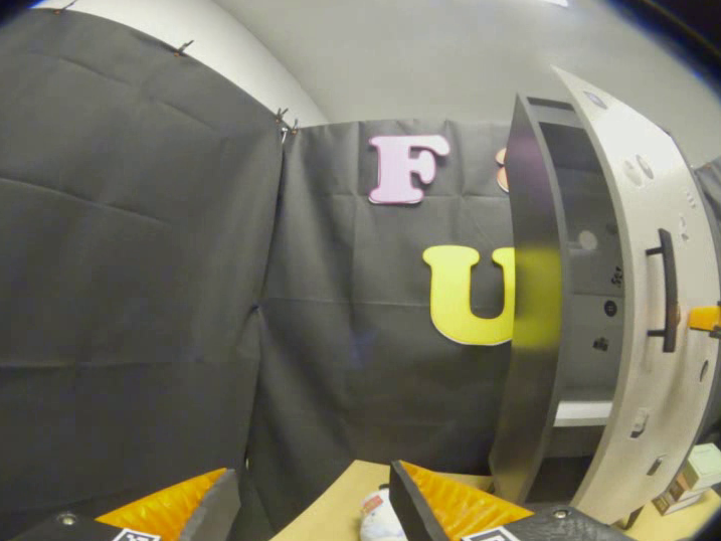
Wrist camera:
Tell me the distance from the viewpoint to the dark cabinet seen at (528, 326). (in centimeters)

About 59.7 centimeters from the camera.

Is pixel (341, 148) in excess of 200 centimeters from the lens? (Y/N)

N

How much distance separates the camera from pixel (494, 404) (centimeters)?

Roughly 82.0 centimeters.

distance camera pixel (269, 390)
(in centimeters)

About 95.7 centimeters.

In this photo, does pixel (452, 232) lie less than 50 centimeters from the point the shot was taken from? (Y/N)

N

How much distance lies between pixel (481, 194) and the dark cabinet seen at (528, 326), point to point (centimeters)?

Roughly 63.3 centimeters in a straight line.

